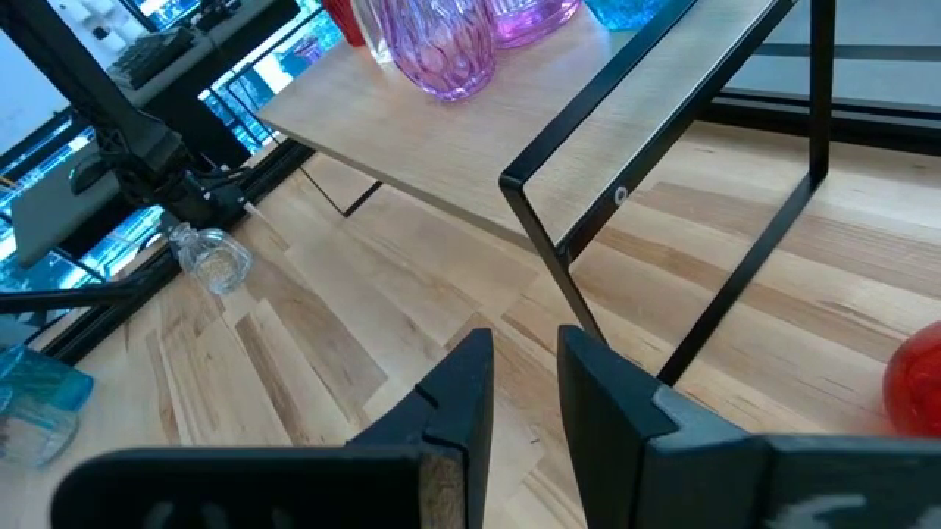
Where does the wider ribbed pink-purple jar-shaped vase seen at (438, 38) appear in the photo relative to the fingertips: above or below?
In the photo, the wider ribbed pink-purple jar-shaped vase seen at (438, 38) is above the fingertips.
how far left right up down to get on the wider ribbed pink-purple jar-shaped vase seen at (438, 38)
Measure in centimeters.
You'd go 3.2 cm left and 7.9 cm up.
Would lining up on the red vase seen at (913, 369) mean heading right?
Yes.
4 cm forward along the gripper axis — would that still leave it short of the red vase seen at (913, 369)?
Yes.
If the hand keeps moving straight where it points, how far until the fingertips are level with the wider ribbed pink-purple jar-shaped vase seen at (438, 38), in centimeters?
Approx. 17.1 cm.
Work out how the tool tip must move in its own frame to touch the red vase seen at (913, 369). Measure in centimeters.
Shift 16.9 cm right, 5.3 cm down and 7.2 cm forward.
